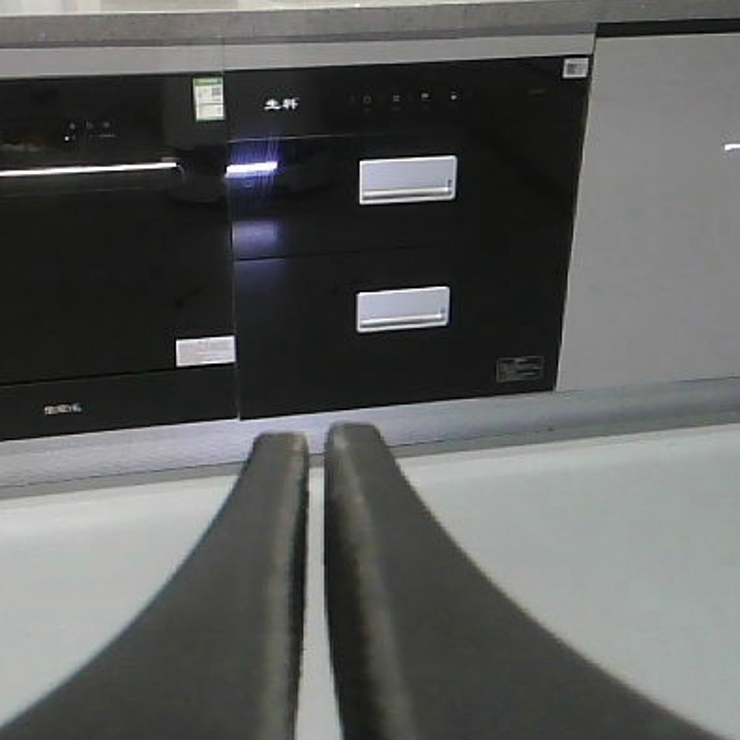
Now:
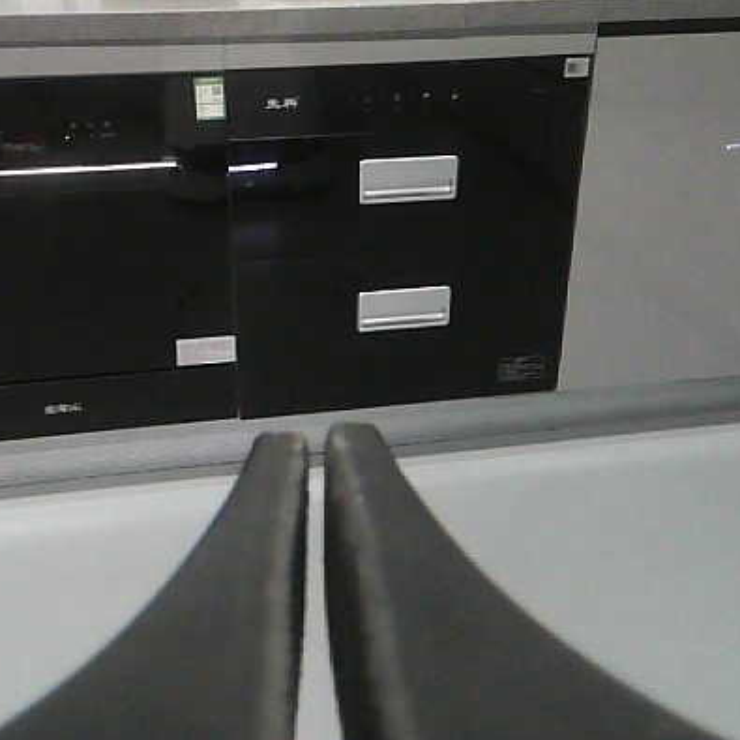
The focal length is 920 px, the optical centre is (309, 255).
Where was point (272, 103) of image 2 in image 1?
[271, 104]
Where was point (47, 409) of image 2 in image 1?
[47, 409]
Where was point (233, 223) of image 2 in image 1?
[232, 224]
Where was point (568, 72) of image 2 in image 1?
[567, 72]
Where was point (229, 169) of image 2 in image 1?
[228, 170]
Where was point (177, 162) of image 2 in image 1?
[176, 162]
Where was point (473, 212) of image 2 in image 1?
[471, 213]
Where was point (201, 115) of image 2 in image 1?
[200, 115]
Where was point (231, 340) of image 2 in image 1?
[230, 340]
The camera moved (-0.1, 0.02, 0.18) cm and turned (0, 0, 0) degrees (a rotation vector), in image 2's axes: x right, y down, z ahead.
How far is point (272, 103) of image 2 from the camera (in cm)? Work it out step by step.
Same point in image 1: (271, 104)
Lens distortion: small
Corrected for the turn = (271, 104) rotated by (0, 0, 0) degrees = (271, 104)
Shift in x = 271 - 272 = -1 px, too small to triangulate
Depth by eye ≈ 142.3 cm
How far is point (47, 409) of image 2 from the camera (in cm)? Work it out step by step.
Same point in image 1: (47, 409)
Lens distortion: small
Corrected for the turn = (47, 409) rotated by (0, 0, 0) degrees = (47, 409)
Shift in x = 47 - 47 = 0 px, too small to triangulate
Depth by eye ≈ 156.3 cm
